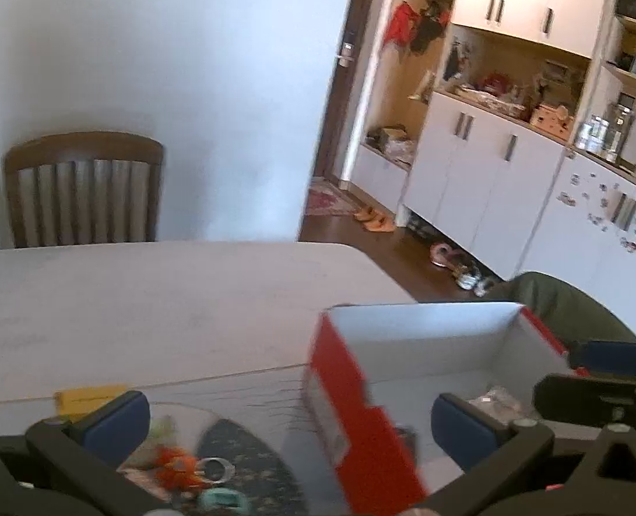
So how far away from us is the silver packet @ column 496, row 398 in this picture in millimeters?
about 432 mm
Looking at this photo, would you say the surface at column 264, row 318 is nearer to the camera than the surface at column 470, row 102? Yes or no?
yes
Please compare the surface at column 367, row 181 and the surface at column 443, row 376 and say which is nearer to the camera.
the surface at column 443, row 376
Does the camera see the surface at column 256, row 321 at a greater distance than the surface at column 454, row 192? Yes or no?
no
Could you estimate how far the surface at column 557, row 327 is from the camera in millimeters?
about 774 mm
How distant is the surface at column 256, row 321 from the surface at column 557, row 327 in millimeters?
about 612 mm
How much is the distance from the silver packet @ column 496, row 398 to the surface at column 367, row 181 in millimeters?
about 2833 mm
